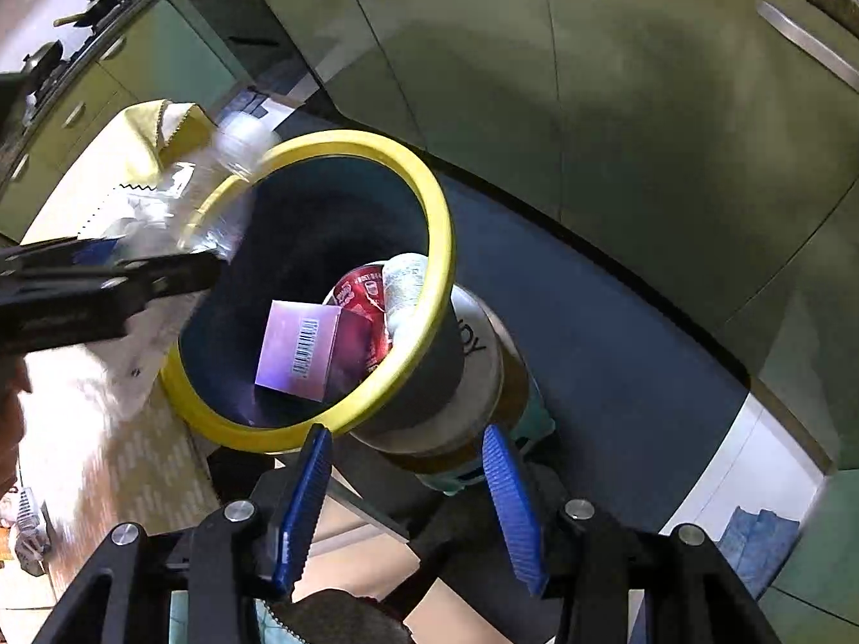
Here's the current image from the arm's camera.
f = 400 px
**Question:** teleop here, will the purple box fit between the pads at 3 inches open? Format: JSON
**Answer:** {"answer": false}

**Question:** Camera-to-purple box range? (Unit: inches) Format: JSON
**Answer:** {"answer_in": 12.3}

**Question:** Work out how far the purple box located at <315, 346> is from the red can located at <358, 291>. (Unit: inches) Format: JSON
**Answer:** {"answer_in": 2.9}

